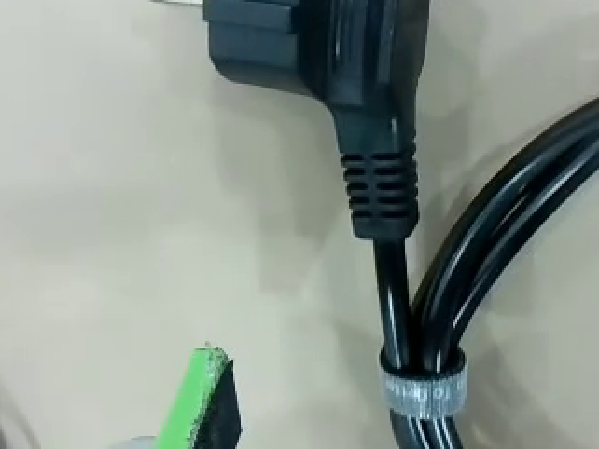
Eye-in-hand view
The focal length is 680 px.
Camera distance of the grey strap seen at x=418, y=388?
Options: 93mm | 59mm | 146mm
146mm
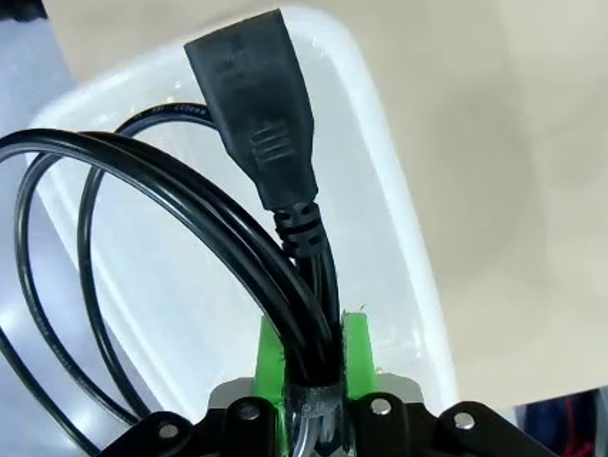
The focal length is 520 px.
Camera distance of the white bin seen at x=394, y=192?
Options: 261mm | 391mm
261mm
